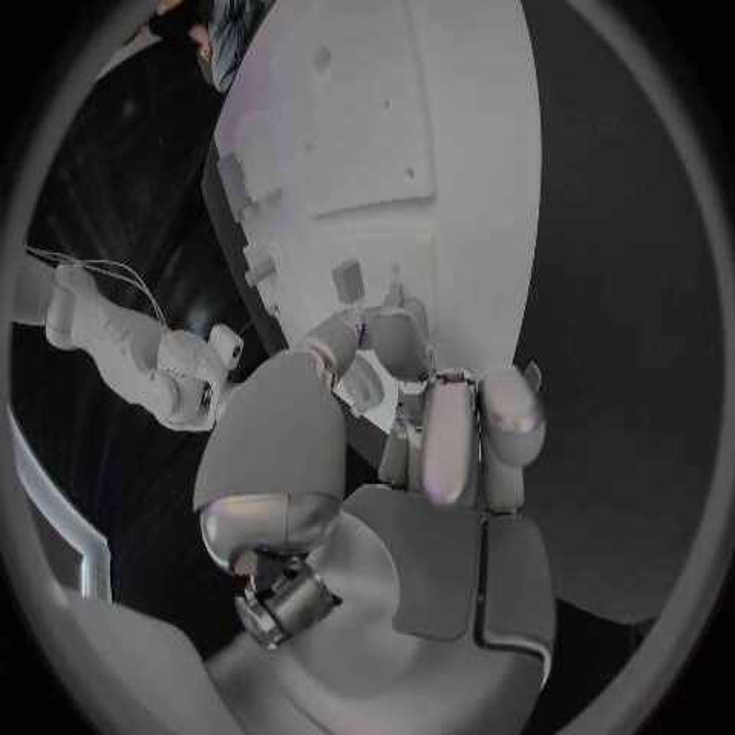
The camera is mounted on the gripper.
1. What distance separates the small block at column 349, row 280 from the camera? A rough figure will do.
14 cm
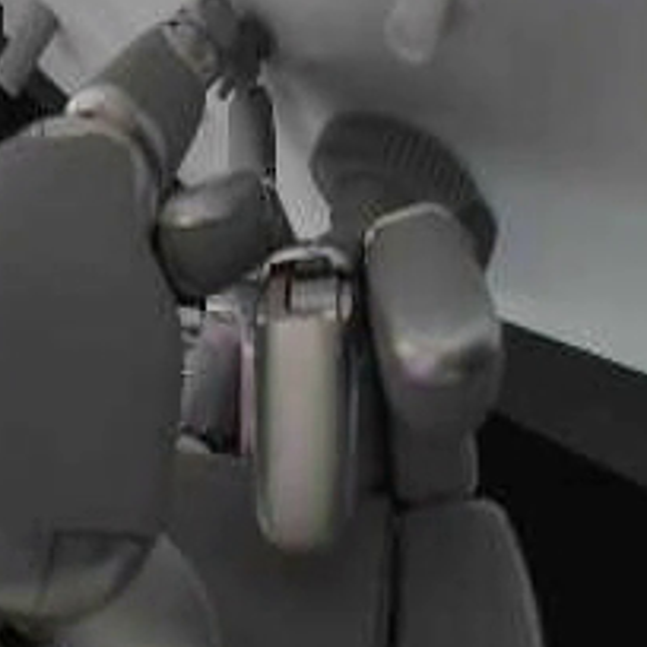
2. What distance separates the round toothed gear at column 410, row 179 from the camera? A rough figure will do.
12 cm
